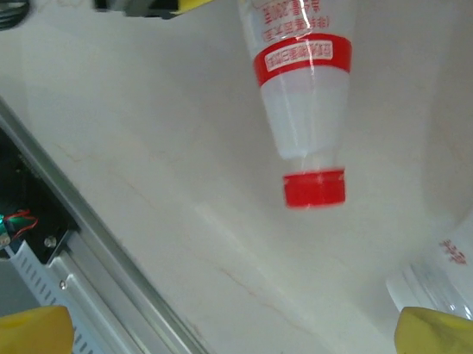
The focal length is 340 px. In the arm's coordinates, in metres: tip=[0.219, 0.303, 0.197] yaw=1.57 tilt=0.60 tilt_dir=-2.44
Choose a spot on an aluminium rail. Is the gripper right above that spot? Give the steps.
Aluminium rail: pixel (128, 281)
Spot straight below the gripper: (328, 243)
Gap right in the picture ≈ -0.197 m
Gap up in the picture ≈ -0.051 m
Picture right, in the arm's axes = (cos(yaw), sin(yaw)) = (cos(1.57), sin(1.57)) = (0.001, 1.000)
Picture up, in the arm's axes = (-sin(yaw), cos(yaw)) = (-1.000, 0.001)
Move = gap right · picture right + gap up · picture up = -0.197 · (0.001, 1.000) + (-0.051) · (-1.000, 0.001) = (0.051, -0.197) m
Target = tip + move = (0.219, 0.303) + (0.051, -0.197) = (0.270, 0.106) m
Distance to move = √(0.051² + (-0.197)²) = 0.203 m
Lined up (within 0.02 m)? 0.203 ≥ 0.02, so no
